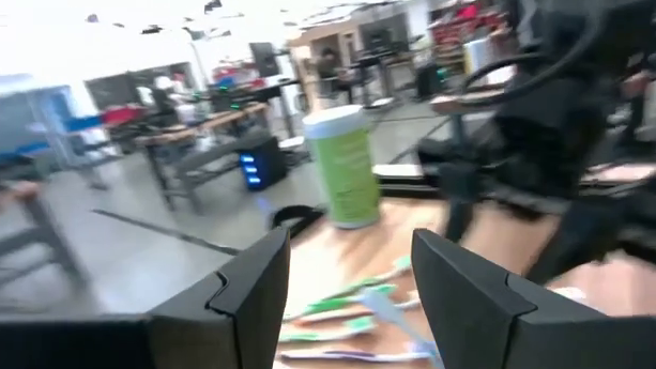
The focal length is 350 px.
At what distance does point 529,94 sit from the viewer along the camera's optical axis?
25.3cm

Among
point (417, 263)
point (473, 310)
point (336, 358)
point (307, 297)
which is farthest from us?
point (307, 297)

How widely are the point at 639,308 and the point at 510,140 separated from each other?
29.1 cm

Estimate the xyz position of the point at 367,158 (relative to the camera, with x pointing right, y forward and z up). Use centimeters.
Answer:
(7.6, 67.3, 5.0)

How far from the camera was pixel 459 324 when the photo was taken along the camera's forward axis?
0.077 meters

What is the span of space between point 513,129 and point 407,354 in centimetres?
27.9

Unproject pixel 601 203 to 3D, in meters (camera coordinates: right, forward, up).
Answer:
(0.189, 0.237, -0.013)

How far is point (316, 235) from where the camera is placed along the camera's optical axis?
732 millimetres

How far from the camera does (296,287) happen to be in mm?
576

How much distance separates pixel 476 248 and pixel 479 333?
54.0 centimetres

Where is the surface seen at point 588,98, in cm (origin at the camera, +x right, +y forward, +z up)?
(17.8, 23.5, 5.9)

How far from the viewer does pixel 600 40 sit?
0.244 metres

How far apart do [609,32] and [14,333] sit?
336 mm

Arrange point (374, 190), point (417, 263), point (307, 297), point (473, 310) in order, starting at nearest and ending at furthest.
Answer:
point (473, 310)
point (417, 263)
point (307, 297)
point (374, 190)

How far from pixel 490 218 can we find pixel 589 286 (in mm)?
222

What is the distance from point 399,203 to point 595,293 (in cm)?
41.0

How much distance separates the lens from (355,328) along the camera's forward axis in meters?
0.454

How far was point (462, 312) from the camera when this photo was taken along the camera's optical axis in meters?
0.075

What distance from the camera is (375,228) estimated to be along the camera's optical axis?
0.705 metres

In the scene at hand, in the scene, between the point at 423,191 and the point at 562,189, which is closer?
the point at 562,189

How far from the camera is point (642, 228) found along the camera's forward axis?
0.232 meters

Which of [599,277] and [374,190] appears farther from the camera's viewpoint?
[374,190]
